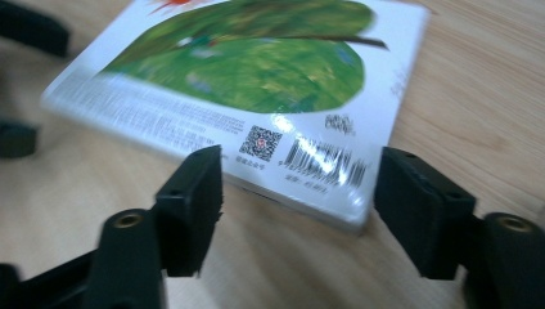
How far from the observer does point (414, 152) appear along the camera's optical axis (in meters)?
0.128

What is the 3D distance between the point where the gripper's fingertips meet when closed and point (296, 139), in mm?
18

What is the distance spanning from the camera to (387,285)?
0.103 m

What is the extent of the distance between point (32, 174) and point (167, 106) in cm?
7.6

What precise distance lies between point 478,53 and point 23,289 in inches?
8.22

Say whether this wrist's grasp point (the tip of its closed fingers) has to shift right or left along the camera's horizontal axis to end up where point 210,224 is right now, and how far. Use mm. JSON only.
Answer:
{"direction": "left", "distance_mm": 27}

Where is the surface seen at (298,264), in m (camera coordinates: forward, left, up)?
(0.109, -0.011, -0.043)

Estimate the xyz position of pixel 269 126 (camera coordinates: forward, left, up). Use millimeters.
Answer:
(127, 1, 13)

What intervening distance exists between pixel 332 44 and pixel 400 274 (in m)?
0.115

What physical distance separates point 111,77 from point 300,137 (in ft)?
0.362

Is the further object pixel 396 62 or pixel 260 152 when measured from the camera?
pixel 396 62

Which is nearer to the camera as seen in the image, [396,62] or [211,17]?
[396,62]

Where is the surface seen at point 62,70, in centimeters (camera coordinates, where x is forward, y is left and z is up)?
(17.5, 13.2, 5.4)

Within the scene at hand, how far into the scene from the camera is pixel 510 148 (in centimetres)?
12.5

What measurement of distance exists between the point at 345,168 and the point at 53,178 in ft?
0.460

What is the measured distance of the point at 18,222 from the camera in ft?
0.418

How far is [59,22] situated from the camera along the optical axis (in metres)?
0.166

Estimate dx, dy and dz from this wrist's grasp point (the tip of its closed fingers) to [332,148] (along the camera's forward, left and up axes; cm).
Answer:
(0.7, -1.7, 1.1)

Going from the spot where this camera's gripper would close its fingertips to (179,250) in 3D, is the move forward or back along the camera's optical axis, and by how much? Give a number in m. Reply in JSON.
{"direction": "back", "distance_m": 0.042}

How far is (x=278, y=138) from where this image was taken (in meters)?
0.124

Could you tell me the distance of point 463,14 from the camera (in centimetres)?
16.9

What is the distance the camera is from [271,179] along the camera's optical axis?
117 mm

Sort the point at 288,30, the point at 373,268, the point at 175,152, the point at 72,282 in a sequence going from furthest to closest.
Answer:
the point at 288,30, the point at 175,152, the point at 373,268, the point at 72,282

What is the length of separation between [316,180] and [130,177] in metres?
0.089

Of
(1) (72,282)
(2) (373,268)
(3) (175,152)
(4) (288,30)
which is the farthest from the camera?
(4) (288,30)

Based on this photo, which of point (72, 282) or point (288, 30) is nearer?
point (72, 282)

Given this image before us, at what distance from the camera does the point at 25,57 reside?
0.184 metres
